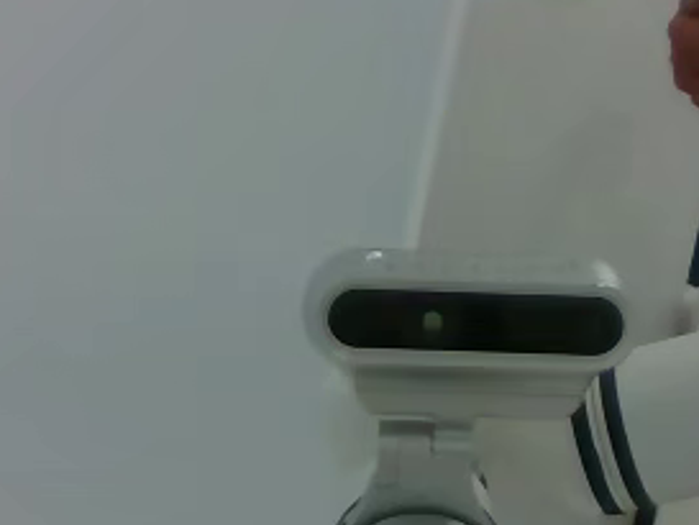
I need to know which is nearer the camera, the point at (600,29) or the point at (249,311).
The point at (249,311) is closest.
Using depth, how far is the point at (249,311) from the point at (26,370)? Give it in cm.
About 12.6 cm.
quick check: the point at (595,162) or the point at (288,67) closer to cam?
That would be the point at (288,67).
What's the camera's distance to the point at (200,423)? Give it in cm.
That's 85.2 cm.
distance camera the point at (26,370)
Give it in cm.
That's 85.2 cm.
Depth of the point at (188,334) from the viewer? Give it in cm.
That's 85.1 cm.
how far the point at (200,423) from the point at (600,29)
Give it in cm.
Looks like 130.2 cm.
